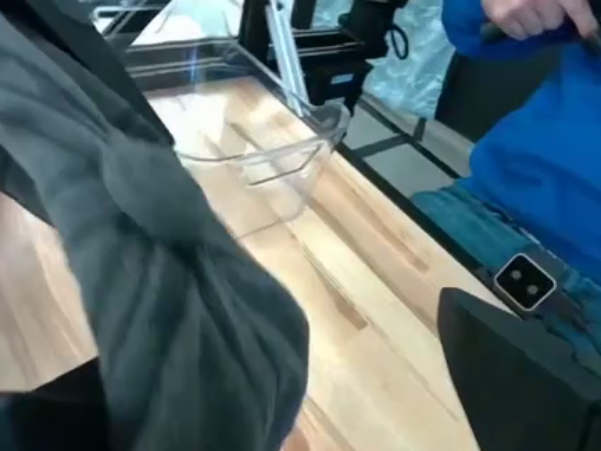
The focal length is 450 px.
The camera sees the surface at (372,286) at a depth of 41 centimeters.
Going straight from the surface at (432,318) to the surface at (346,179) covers 19 centimeters.
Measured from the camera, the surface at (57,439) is 4 centimeters away.
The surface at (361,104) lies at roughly 270 centimeters from the camera.
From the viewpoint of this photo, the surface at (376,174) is 54 centimeters away.
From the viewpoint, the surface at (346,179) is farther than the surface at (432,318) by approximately 12 centimeters.
